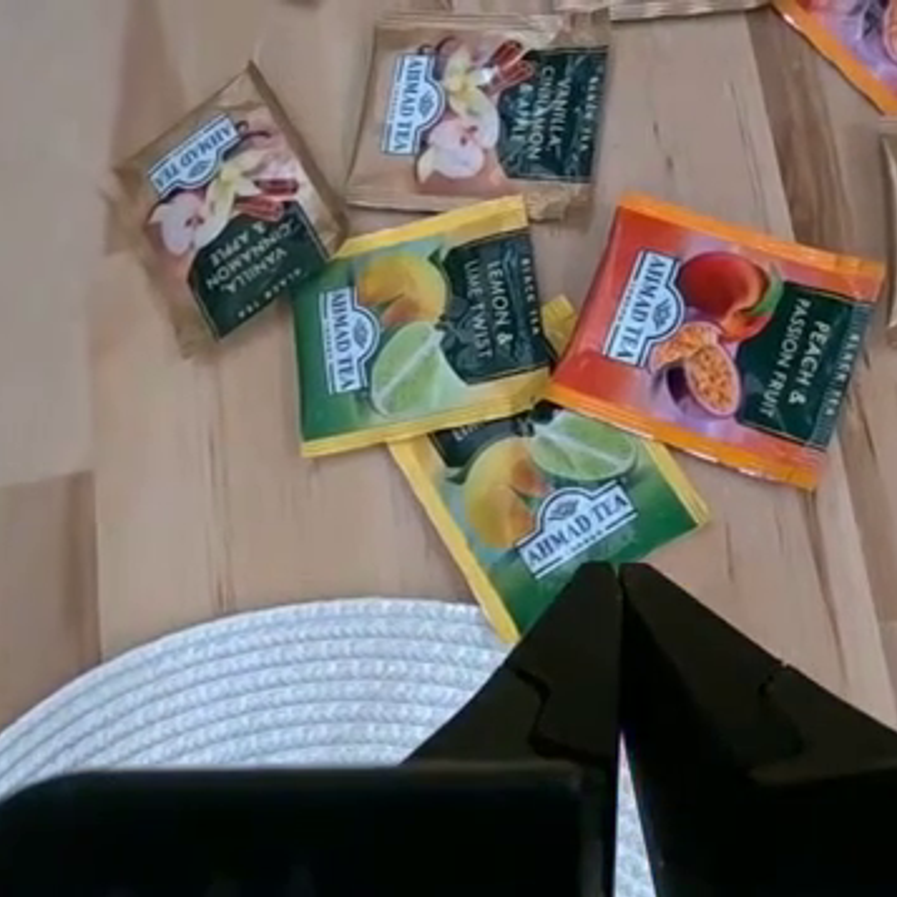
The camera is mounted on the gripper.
After rotating the image 180 degrees, would the lime-green packet @ (554, 493) be shown lower than the red-orange packet @ (717, 342)? Answer in JSON.
Answer:
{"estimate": "no"}
Taking error as where the robot ended minus where it should be, in image x increasing rightward: if it should be at the red-orange packet @ (717, 342) but ended at the lime-green packet @ (554, 493), is the error positive or negative? Answer in JSON.
Answer:
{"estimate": "negative"}
Which direction should a lid resting on the red-orange packet @ (717, 342) be shifted in the image to cover the lime-green packet @ (554, 493) instead, left or right? Answer in JSON.
Answer:
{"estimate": "left"}
